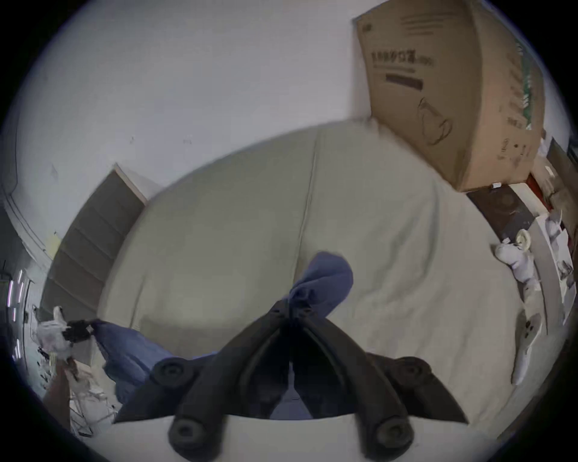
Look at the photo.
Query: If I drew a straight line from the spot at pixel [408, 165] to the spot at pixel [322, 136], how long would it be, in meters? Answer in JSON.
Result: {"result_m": 0.36}
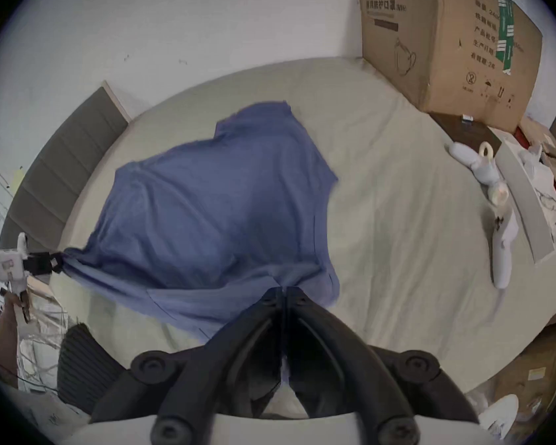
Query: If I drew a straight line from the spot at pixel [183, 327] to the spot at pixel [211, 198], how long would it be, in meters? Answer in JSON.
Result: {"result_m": 0.22}
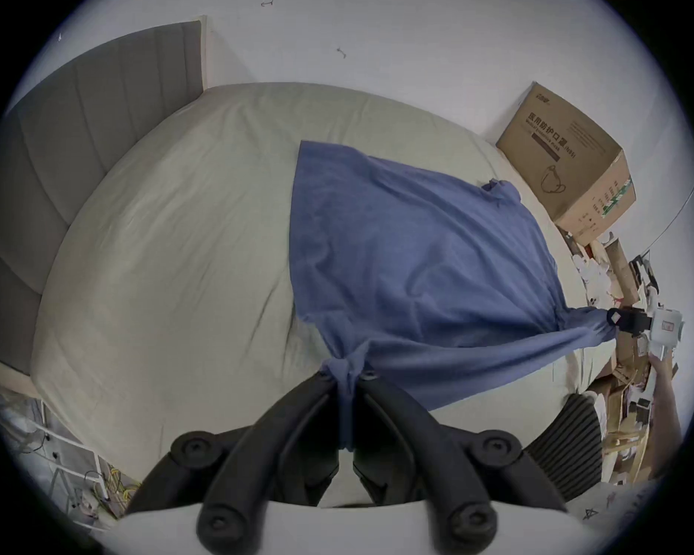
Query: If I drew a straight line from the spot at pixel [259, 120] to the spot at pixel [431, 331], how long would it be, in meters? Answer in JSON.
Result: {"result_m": 0.56}
